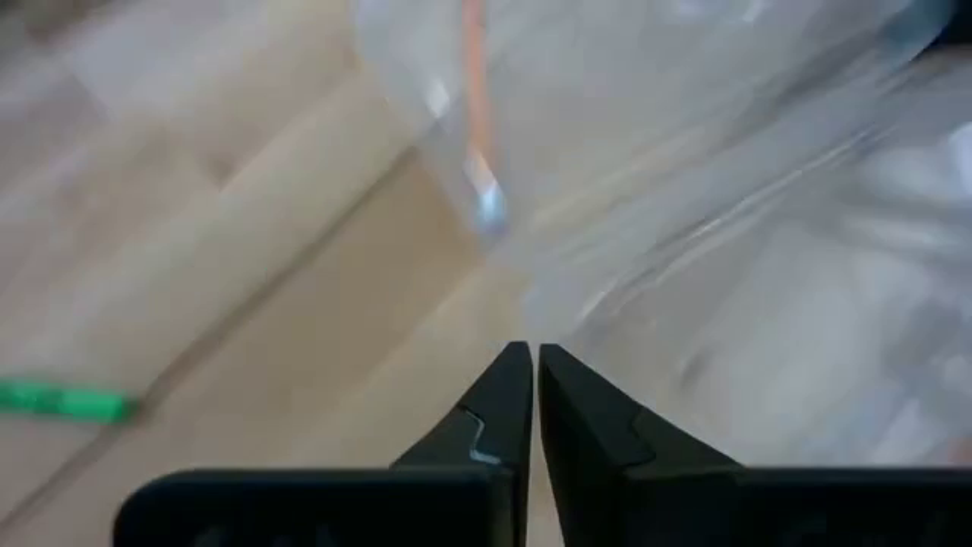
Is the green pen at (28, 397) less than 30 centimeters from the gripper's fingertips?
yes
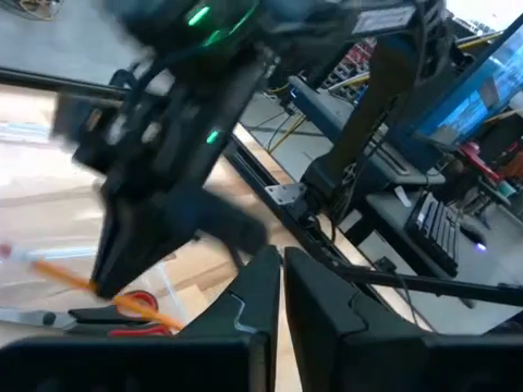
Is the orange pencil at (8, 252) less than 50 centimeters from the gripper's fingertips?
yes
